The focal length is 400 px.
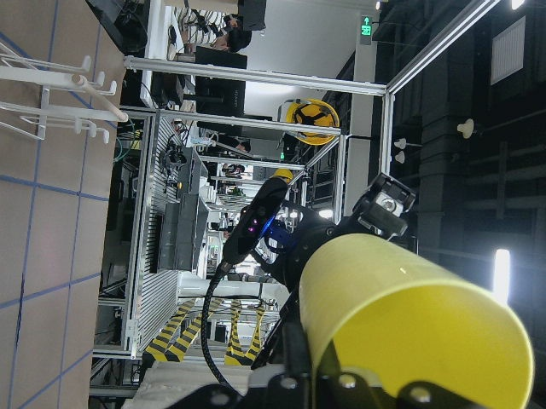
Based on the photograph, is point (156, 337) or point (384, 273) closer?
point (384, 273)

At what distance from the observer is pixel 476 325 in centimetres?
15.6

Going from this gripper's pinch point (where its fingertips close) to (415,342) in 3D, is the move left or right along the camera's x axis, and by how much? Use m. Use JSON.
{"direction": "right", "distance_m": 0.054}

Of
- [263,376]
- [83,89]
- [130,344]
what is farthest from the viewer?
[130,344]

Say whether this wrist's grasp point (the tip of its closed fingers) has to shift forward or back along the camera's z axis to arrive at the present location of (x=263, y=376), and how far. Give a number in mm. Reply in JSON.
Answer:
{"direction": "back", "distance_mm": 39}

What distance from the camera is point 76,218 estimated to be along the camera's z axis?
3.444 feet

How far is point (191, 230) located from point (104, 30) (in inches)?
43.32

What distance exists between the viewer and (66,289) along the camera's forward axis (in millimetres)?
1028

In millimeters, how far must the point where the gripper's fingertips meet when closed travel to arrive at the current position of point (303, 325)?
13

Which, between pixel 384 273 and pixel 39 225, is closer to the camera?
pixel 384 273

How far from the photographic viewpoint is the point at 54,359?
99.0 centimetres

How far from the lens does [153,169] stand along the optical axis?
1884 millimetres

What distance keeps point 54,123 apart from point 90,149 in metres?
0.231

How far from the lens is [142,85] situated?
1.816m

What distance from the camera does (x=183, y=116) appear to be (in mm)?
1901

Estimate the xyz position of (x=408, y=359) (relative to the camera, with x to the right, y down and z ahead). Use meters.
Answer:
(0.063, 0.073, 0.189)

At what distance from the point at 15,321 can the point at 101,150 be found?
0.557 m

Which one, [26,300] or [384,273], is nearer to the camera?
[384,273]

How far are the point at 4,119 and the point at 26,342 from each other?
18.58 inches

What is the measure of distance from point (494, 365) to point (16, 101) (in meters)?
0.854

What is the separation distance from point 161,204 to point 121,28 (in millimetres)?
985

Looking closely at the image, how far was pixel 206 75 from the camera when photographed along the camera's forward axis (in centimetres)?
130.9

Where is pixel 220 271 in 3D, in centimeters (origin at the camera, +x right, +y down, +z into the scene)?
(-4.9, 5.8, 35.4)

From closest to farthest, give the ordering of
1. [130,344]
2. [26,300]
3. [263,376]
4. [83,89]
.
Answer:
[263,376] → [83,89] → [26,300] → [130,344]

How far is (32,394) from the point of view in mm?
896

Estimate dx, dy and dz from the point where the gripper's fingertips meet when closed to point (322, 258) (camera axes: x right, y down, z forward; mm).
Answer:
(10, -33, 26)

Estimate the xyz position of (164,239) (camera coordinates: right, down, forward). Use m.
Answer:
(-0.566, 0.172, 2.015)
